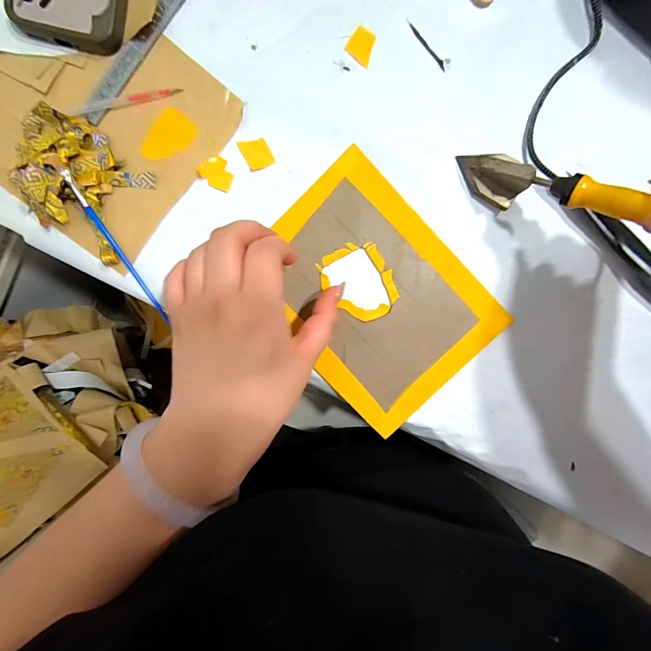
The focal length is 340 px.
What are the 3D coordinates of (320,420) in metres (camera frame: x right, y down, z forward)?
(-0.007, 0.120, 0.426)

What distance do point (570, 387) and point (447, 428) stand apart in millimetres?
111

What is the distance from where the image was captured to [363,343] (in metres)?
0.287

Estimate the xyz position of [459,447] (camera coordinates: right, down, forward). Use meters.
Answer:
(0.119, 0.108, 0.301)

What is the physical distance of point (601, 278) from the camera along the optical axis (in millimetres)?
284

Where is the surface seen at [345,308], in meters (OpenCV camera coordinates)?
(0.017, -0.014, 0.284)

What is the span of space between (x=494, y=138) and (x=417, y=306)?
0.485ft

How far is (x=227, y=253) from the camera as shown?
208mm

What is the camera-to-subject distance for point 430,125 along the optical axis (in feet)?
0.898

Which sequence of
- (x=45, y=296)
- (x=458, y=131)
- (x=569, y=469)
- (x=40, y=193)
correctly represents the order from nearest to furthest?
(x=40, y=193) → (x=458, y=131) → (x=569, y=469) → (x=45, y=296)

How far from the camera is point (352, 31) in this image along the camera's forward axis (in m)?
0.262

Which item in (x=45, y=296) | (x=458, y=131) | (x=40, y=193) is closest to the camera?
(x=40, y=193)

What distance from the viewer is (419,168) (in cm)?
27.7

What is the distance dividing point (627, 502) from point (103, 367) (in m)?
0.741

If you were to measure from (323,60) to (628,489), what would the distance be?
1.484ft

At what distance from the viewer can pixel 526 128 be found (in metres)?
0.271

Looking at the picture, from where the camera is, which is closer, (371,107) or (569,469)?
(371,107)

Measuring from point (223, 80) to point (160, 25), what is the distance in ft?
0.199

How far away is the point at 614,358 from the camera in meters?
0.294

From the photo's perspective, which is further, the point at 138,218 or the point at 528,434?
the point at 528,434

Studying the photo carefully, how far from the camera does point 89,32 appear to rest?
0.812ft

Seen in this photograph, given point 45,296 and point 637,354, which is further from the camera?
point 45,296

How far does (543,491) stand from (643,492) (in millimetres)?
91
